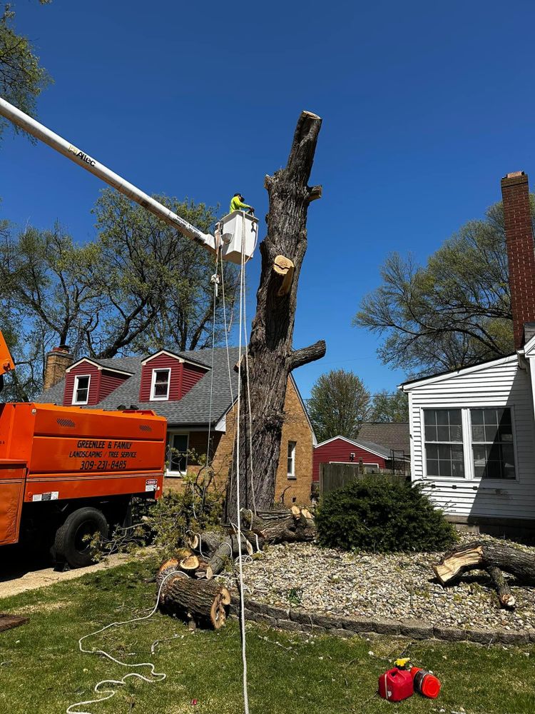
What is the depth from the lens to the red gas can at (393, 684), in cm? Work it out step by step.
Opposite edges: (378, 685), (413, 685)
Physical span across the line of sight ≈ 25.5 cm
Span in pixels = 413 − 378 = 35 px
Focal length ≈ 480 px
Distance from the camera = focal length × physical span / span in pixels = 480 × 25.5 / 35 = 349.7 cm
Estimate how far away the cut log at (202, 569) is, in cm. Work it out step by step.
Opposite edges: (201, 557), (201, 579)
Physical span across the line of sight ≈ 25.7 cm
Span in pixels = 579 − 557 = 22 px
Distance from the camera = focal length × physical span / span in pixels = 480 × 25.7 / 22 = 560.7 cm
